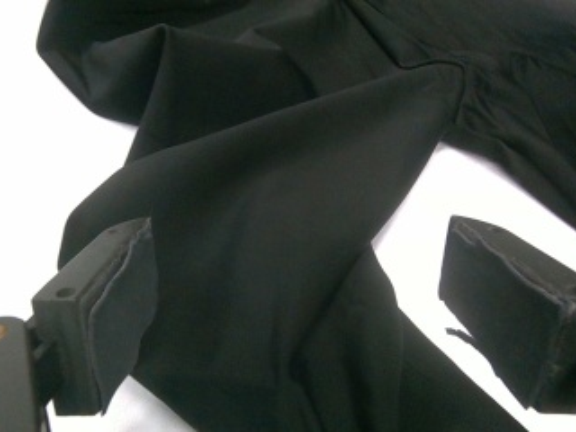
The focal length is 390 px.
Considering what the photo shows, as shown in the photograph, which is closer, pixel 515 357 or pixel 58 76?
pixel 515 357

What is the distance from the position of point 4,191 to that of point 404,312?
169 millimetres

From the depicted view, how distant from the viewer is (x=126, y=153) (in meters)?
0.165

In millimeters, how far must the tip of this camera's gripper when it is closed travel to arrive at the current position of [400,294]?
82

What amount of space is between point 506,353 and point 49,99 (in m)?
0.189

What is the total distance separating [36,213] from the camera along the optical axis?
0.140 metres

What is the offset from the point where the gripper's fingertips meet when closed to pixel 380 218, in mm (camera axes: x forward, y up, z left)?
(85, 6, -44)

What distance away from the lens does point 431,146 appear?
0.232 m

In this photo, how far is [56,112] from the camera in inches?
6.45

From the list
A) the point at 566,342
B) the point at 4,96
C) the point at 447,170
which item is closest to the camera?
the point at 566,342

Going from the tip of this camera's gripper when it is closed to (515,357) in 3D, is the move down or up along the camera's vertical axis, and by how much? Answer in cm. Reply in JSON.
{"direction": "down", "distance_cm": 1.9}

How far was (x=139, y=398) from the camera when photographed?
124 mm

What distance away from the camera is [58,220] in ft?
0.462

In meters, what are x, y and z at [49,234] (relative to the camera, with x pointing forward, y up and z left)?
(0.138, -0.007, 0.088)

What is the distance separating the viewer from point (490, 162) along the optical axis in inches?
9.51

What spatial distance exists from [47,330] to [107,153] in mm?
114

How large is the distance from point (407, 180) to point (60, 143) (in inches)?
6.70

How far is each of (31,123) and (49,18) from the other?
0.066m

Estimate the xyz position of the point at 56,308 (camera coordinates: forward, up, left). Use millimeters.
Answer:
(63, -16, 39)

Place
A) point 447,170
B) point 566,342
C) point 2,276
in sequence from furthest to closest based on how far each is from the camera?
point 447,170
point 2,276
point 566,342

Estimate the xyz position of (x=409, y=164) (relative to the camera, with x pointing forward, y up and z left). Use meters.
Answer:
(0.221, 0.028, -0.067)

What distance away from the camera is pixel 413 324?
17.2cm

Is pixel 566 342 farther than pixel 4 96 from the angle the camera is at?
No

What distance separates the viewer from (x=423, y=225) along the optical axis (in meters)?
0.202

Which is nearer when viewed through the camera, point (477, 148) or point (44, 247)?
point (44, 247)

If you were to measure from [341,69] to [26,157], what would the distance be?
17.5cm

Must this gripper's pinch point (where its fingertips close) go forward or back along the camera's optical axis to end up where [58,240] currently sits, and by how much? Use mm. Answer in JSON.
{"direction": "forward", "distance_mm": 24}
